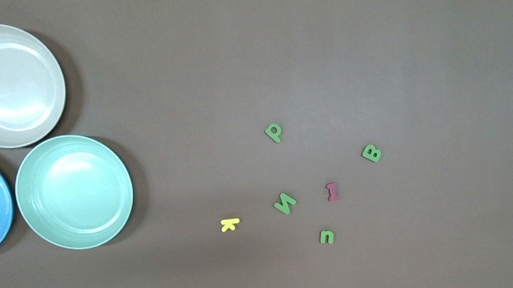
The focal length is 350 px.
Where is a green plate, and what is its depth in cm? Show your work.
Location: (74, 189)
Endpoints: (16, 192), (132, 192)
Span in pixels = 132 − 16 = 116 px
Real span ≈ 19.3 cm
Depth = focal length × real span / span in pixels = 350 × 19.3 / 116 = 58.2 cm
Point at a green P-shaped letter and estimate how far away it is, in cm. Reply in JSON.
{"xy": [273, 130], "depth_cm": 61.7}
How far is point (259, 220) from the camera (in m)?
0.636
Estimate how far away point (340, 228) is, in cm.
64.3
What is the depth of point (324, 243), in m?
0.645
